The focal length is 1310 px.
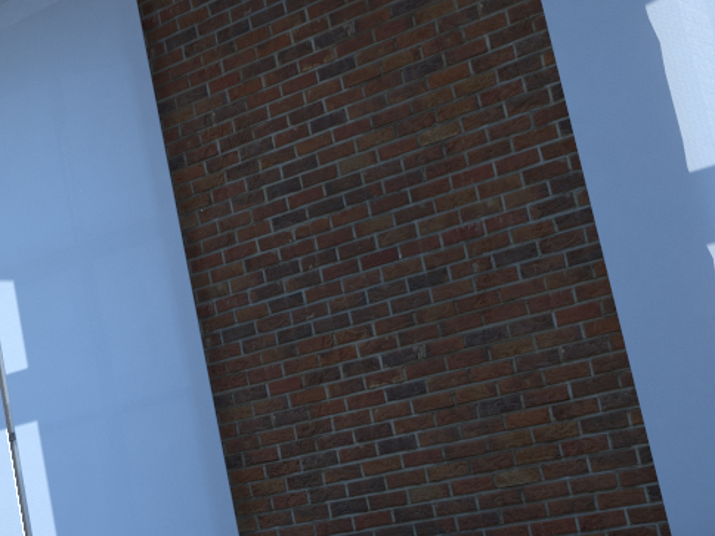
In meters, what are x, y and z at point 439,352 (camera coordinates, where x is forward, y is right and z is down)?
(5.01, 0.31, 0.32)

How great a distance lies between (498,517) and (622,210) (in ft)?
4.04

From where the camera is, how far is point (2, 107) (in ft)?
20.3

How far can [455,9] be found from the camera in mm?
4972

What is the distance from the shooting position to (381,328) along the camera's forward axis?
5146 millimetres

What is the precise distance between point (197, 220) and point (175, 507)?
1.24m

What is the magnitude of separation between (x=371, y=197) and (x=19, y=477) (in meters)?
2.90

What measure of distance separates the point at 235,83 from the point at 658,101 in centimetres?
188

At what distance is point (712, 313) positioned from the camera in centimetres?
438

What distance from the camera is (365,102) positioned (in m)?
5.19

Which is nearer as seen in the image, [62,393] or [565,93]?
[565,93]

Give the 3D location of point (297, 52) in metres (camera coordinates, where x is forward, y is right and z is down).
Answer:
(5.36, -0.25, -0.89)

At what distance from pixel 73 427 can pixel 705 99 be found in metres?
3.17

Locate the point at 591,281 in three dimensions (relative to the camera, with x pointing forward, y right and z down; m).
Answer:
(4.69, 0.83, 0.05)

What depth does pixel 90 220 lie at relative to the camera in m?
5.88

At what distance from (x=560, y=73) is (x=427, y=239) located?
0.83 meters

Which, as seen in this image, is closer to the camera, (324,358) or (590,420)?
(590,420)

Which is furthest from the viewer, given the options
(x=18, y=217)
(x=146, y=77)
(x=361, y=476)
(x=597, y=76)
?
(x=18, y=217)

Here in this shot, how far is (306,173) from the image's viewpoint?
5337 millimetres

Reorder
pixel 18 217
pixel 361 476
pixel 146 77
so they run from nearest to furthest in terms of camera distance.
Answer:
pixel 361 476 → pixel 146 77 → pixel 18 217

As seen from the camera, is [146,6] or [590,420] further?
[146,6]

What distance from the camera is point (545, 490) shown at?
478 centimetres

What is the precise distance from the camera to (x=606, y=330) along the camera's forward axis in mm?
4656
